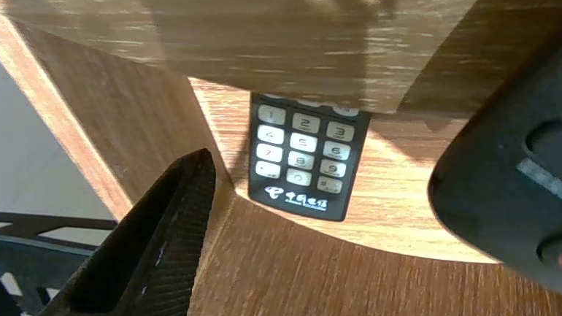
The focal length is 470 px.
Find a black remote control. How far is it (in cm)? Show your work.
Pixel: (306, 134)
Edge pixels: (250, 149), (356, 167)
Size in the image = sqrt((356 - 250)^2 + (167 - 149)^2) = 108 px
Actual size ≈ 4.7 cm
Depth = focal length * actual size / size in the image = 470 * 4.7 / 108 = 20.5 cm
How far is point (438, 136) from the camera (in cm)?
21.0
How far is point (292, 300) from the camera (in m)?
0.25
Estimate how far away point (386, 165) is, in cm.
22.9
